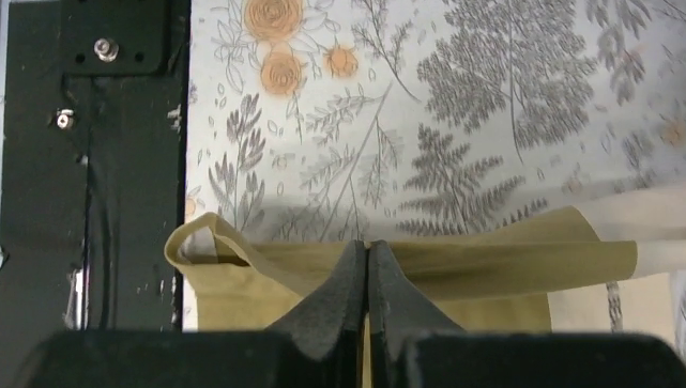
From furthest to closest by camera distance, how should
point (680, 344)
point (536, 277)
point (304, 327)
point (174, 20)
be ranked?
1. point (174, 20)
2. point (680, 344)
3. point (536, 277)
4. point (304, 327)

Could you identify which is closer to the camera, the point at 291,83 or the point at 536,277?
the point at 536,277

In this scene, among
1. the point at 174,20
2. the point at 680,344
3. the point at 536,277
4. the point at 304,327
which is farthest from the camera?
the point at 174,20

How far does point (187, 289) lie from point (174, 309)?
15 millimetres

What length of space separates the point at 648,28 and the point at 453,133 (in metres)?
0.134

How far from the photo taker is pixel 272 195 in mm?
293

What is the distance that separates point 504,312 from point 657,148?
0.134 m

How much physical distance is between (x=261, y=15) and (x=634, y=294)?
0.939 ft

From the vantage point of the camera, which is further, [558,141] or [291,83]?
[291,83]

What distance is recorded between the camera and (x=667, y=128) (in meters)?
0.263

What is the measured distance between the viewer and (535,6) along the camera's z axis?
0.277 metres

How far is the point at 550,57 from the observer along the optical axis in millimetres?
274

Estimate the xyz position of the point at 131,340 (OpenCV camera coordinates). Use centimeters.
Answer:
(-1.6, 1.1, 3.5)

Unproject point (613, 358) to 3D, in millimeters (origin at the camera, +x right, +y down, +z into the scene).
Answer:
(19, 12, 31)

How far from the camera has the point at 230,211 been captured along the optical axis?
29.6 cm

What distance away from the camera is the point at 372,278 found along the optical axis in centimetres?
10.9

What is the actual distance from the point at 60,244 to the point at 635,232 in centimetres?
34.8

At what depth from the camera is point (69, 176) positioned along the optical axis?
1.009ft

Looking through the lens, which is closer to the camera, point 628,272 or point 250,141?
point 628,272

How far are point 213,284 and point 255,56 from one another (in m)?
0.146

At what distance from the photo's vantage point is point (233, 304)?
28.7cm

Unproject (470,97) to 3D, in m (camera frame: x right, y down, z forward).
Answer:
(0.078, -0.059, 0.280)

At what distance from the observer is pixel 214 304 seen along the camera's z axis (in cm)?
29.0
